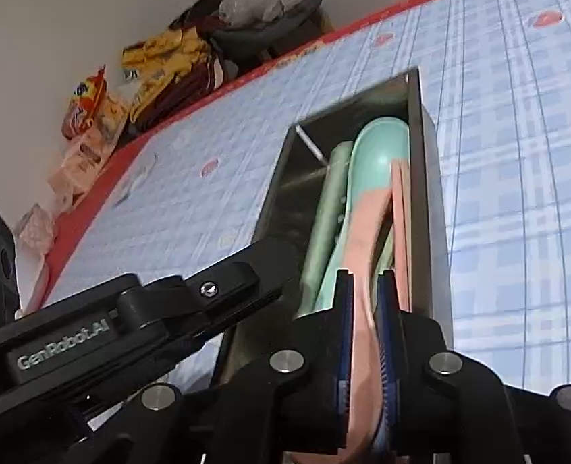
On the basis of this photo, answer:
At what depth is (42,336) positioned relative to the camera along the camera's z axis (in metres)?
0.090

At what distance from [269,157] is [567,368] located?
29.8 cm

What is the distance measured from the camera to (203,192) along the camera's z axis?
1.339 feet

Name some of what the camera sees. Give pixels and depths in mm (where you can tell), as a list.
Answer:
- green spoon [373, 158]: 230 mm
- pink spoon [364, 219]: 197 mm
- long steel utensil tray [424, 199]: 156 mm
- green chopstick [327, 199]

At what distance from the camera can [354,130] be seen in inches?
10.14

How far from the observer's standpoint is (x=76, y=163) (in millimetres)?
837

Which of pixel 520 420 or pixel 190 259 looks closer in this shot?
pixel 520 420

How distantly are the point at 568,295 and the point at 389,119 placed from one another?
152 millimetres

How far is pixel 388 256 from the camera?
0.614 feet

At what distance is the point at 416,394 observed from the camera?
0.074 m

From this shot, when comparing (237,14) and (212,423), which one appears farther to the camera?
(237,14)

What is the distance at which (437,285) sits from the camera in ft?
0.460

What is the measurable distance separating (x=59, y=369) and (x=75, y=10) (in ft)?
3.985

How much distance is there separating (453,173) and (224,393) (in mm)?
179

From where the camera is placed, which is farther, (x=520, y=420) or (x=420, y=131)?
(x=420, y=131)

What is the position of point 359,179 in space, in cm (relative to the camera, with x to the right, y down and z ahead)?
(4.1, -2.9, 22.6)

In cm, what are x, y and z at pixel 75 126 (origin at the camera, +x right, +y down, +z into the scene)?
(-49.4, -22.1, 85.3)

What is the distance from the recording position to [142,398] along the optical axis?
7.3 cm
